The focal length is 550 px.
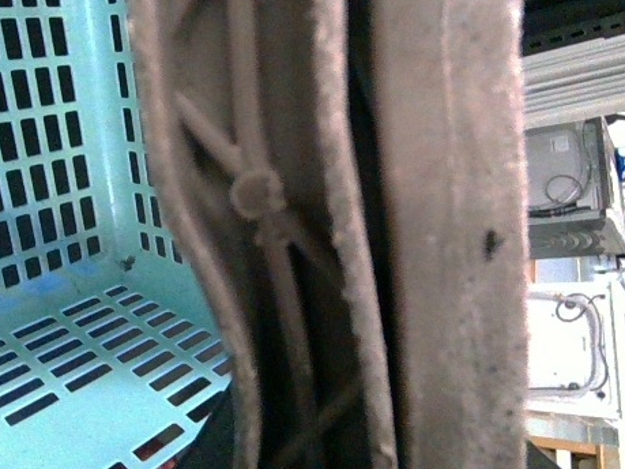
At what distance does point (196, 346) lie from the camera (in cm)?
30.4

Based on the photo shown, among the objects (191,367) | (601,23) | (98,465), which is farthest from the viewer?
(601,23)

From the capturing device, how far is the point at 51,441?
0.789ft

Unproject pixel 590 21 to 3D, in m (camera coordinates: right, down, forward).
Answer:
(0.345, -0.265, 0.673)

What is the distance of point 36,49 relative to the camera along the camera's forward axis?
0.29 metres

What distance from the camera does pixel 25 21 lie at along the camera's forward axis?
28.2 cm

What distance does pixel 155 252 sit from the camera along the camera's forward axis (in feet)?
1.10

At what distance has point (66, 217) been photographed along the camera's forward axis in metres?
0.33

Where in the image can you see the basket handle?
(155, 122)

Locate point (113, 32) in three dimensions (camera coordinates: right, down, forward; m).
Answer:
(-0.113, -0.114, 0.297)

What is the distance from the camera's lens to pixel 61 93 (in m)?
0.31

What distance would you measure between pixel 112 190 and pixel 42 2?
0.383ft

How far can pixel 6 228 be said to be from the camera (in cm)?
30.2

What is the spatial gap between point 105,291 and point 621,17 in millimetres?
666

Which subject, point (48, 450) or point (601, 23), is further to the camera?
point (601, 23)

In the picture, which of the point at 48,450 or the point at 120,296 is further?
the point at 120,296

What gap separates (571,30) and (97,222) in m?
0.63

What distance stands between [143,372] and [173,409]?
3.2 cm
